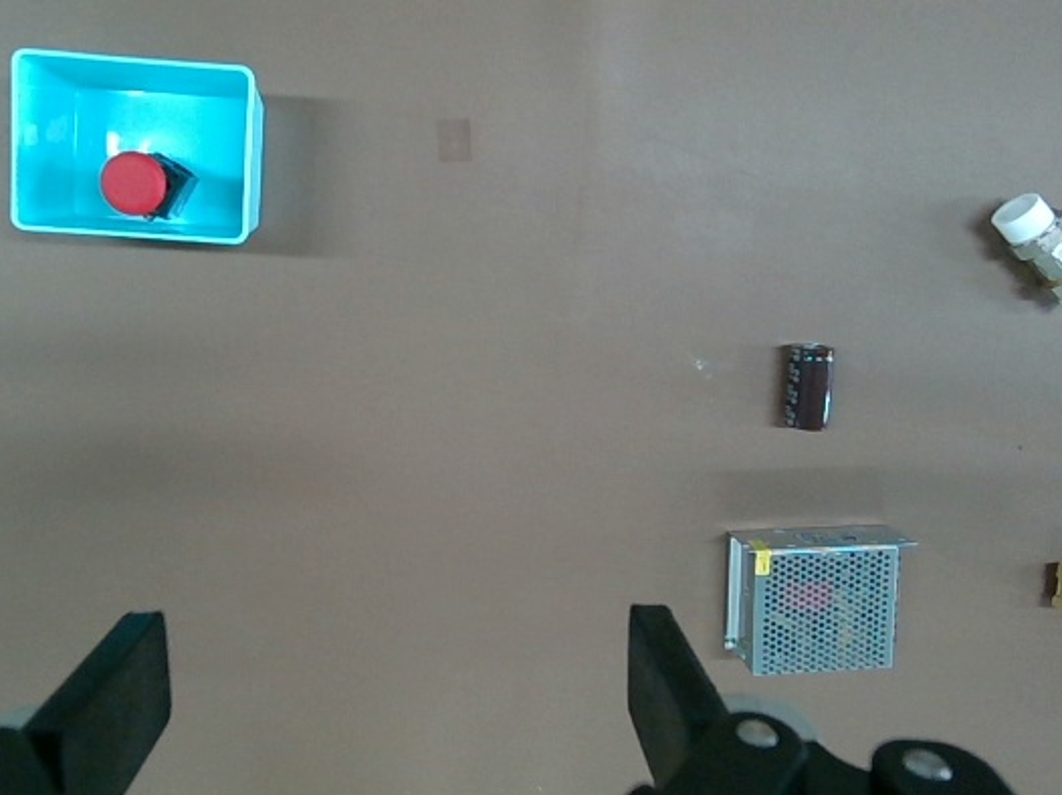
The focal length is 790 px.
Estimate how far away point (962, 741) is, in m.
0.643
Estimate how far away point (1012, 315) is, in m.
0.598
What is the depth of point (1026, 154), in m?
0.582
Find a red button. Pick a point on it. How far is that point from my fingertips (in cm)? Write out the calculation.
Where the fingertips would meet: at (403, 627), depth ≈ 16.4 cm
Red button: at (134, 180), depth ≈ 47.3 cm
Forward = object depth − fingertip depth = 47.3 − 16.4 = 30.9 cm
Right of the fingertips ≈ -18.3 cm
Down from the fingertips ≈ -15.4 cm
Total distance = √(forward² + right² + down²) = √(30.9² + (-18.3)² + (-15.4)²) = 39.1 cm
